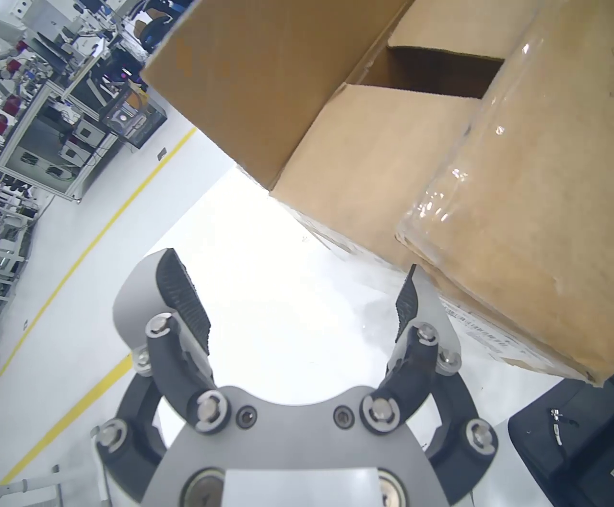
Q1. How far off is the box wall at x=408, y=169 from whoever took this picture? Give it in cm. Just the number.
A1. 15.6

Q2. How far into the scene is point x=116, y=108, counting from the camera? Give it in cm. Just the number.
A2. 201.4

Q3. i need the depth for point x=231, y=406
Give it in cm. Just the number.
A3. 6.0

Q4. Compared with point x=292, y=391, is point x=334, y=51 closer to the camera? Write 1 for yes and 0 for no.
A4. 1

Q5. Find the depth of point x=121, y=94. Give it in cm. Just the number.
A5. 197.1

